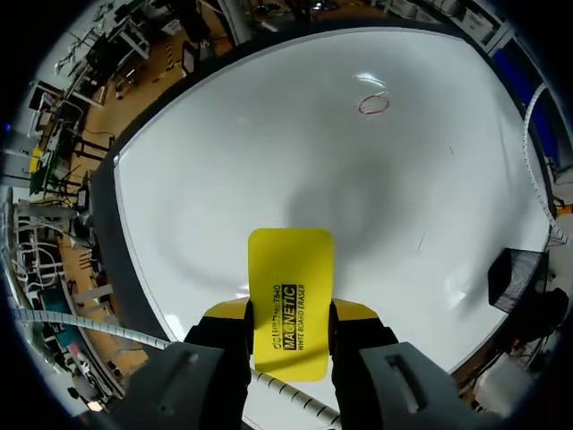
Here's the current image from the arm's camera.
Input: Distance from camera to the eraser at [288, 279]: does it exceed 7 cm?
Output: yes
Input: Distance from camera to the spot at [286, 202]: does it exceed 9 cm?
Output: yes
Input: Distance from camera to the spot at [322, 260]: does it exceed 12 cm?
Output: no
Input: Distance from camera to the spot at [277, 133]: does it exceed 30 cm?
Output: no
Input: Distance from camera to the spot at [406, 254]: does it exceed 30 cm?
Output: no
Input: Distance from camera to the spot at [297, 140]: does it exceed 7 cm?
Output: yes
